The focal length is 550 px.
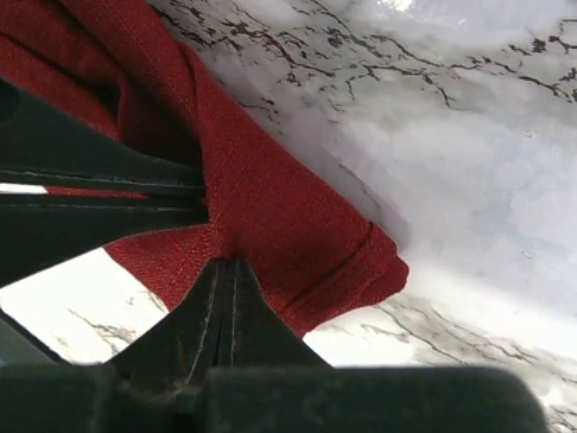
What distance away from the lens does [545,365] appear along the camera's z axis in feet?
0.520

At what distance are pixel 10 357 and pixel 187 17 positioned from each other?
32.9 centimetres

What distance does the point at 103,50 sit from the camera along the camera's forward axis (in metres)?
0.138

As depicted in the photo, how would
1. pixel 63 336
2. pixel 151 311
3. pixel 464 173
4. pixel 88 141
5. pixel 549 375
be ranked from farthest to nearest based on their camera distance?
pixel 63 336
pixel 151 311
pixel 549 375
pixel 464 173
pixel 88 141

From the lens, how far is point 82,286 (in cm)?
26.8

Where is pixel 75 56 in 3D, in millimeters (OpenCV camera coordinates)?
(-56, -42, 140)

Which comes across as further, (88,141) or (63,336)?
(63,336)

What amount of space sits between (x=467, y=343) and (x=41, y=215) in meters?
0.126

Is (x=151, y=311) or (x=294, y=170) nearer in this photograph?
(x=294, y=170)

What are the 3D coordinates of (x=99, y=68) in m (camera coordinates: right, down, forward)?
(-0.050, -0.039, 0.139)

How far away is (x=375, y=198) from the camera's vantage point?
154 mm

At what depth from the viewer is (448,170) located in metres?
0.139

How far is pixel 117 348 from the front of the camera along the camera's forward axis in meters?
0.287

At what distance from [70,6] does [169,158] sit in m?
0.046

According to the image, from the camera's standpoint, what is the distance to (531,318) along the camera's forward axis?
0.152m

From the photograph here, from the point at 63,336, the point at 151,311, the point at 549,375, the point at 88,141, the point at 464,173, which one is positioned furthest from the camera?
the point at 63,336

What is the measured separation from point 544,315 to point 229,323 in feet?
0.307

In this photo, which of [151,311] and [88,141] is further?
[151,311]

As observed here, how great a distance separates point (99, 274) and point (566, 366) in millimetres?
192

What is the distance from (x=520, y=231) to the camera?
0.139 meters

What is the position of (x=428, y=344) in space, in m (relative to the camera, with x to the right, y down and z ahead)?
(0.043, 0.040, 0.175)

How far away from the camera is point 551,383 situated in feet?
0.528
